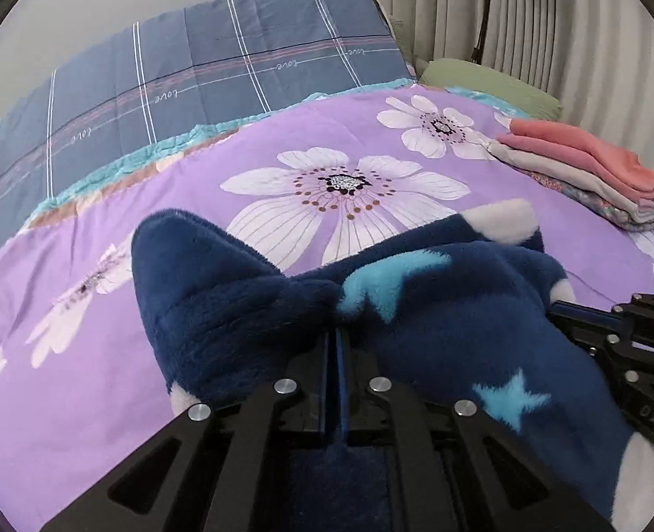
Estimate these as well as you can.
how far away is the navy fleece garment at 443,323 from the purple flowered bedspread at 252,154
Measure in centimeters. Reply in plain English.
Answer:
Estimated: 33.9 centimetres.
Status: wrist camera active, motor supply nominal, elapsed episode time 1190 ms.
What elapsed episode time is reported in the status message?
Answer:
1190 ms
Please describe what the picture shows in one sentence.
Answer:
A black gripper is at a navy fleece item decorated with light blue stars above a bed with a purple floral cover, with a pile of folded cloth and a green cushion-like object in the background.
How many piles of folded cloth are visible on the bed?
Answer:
One pile.
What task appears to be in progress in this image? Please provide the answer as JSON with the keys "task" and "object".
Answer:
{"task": "handling fabric with a gripper", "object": "navy fleece item with stars"}
